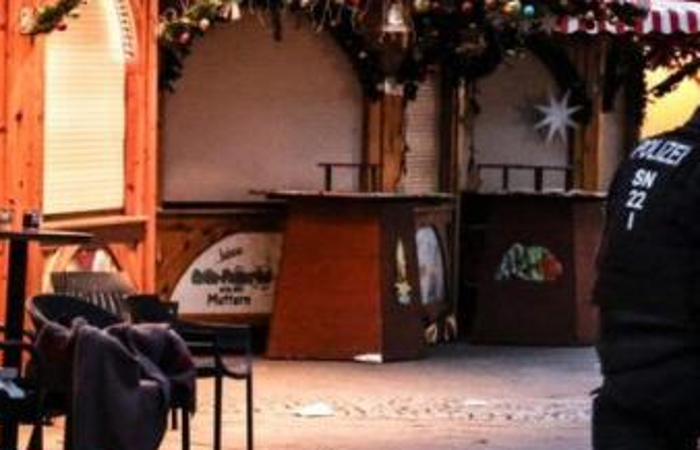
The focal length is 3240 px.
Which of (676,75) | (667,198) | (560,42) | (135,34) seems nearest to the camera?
(667,198)

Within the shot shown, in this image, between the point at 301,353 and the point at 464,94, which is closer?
the point at 301,353

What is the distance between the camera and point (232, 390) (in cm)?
1895

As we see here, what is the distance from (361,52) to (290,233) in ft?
6.33

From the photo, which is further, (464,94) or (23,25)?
(464,94)

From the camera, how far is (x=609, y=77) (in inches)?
1145

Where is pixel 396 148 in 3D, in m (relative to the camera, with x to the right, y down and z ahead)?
(0.33, -0.55, 23.29)

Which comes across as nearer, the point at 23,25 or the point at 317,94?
the point at 23,25

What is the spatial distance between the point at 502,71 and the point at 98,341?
14.2m

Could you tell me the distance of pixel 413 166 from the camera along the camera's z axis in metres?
24.3

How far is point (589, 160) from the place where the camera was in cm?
2747

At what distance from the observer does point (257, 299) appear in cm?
2219

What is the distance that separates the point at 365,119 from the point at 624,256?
1511cm

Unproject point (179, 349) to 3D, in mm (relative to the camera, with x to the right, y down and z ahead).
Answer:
(-731, 532, 13876)

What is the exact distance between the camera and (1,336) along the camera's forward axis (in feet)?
48.6

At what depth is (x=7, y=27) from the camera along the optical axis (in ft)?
55.3

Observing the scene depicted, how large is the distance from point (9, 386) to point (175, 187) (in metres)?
8.67

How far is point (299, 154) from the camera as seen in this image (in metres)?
22.6

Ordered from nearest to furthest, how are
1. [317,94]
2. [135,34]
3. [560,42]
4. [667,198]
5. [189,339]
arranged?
[667,198], [189,339], [135,34], [317,94], [560,42]

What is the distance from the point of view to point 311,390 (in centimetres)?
1914

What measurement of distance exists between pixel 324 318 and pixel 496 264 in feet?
9.96

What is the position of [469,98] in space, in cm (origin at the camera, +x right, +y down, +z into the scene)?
(95, -101, 2580)

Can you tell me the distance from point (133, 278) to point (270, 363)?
269 centimetres
